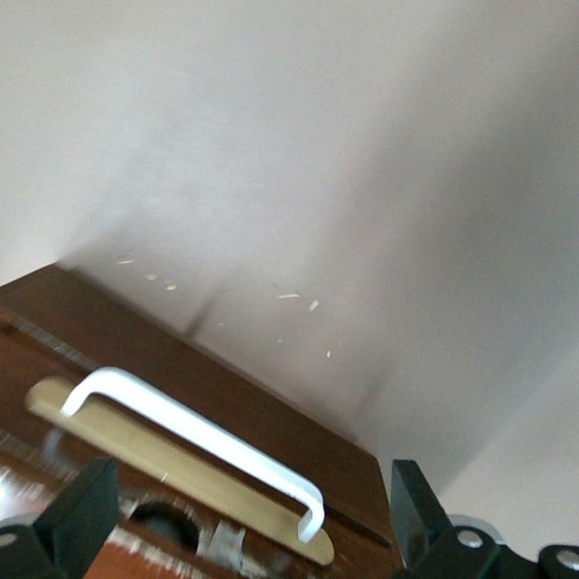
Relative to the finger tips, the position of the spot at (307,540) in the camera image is lower.
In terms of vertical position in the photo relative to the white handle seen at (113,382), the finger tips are further down.
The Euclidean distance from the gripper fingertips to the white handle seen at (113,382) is 125 millimetres.
